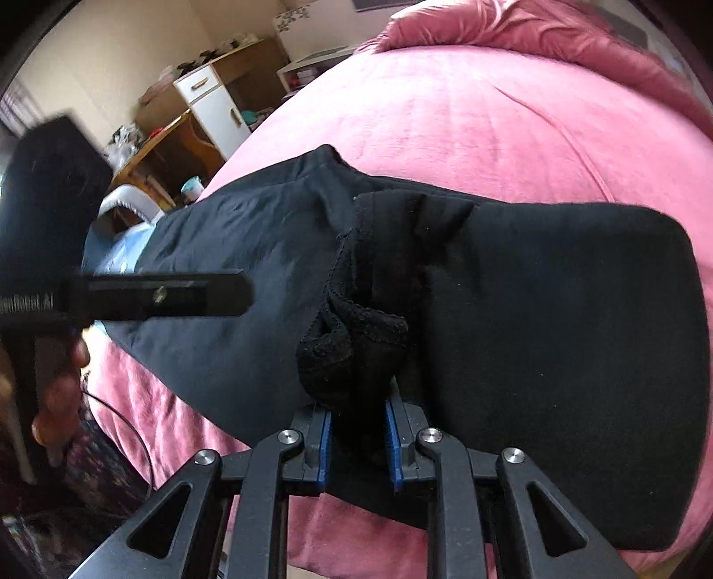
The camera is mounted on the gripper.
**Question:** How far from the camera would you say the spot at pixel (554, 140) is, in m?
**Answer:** Looks like 0.193 m.

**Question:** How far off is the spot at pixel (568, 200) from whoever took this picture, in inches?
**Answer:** It's about 6.1 in away.

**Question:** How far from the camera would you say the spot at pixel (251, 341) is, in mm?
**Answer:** Estimated at 174 mm.

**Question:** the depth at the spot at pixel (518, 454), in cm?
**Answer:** Roughly 6.2 cm.

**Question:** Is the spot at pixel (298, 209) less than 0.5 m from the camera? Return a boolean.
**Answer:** true

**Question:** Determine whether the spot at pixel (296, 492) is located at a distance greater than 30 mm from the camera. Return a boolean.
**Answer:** true

